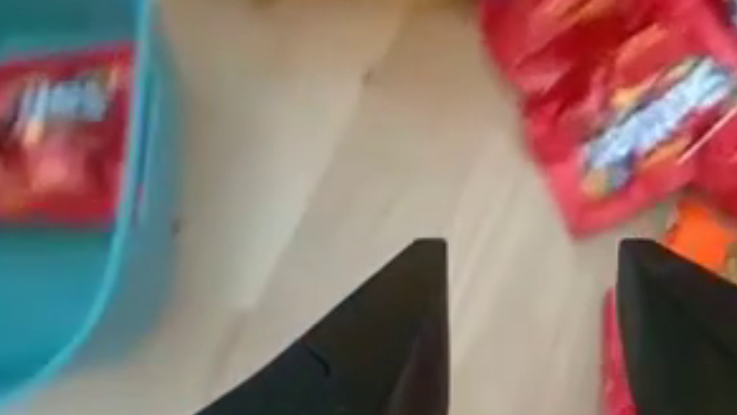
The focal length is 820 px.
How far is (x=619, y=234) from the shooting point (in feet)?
0.92

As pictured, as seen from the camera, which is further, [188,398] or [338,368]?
[188,398]

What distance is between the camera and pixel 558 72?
11.36 inches

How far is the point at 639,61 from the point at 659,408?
0.21m

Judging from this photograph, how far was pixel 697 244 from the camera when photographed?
0.26 metres

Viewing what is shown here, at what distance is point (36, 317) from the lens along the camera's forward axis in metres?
0.29

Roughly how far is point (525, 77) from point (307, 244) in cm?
9.7

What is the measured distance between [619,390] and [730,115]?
10.0 centimetres

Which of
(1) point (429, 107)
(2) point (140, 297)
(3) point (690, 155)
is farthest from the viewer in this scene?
(1) point (429, 107)

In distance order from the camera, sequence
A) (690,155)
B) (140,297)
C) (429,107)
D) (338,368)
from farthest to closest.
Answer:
1. (429,107)
2. (690,155)
3. (140,297)
4. (338,368)

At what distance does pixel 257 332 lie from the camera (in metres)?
0.28

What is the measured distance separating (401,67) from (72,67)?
11.5 centimetres

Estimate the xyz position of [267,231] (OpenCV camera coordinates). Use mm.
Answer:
(-34, 8, 290)

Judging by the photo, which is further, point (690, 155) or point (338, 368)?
point (690, 155)

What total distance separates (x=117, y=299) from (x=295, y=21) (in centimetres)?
13.3

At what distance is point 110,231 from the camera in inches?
11.46

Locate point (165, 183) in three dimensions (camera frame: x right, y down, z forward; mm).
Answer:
(-63, -8, 268)

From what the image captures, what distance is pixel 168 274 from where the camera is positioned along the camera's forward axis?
288 mm

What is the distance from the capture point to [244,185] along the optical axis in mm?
294

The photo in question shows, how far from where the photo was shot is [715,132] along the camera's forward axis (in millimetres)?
269

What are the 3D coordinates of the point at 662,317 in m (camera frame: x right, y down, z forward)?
(0.032, 0.012, 0.086)
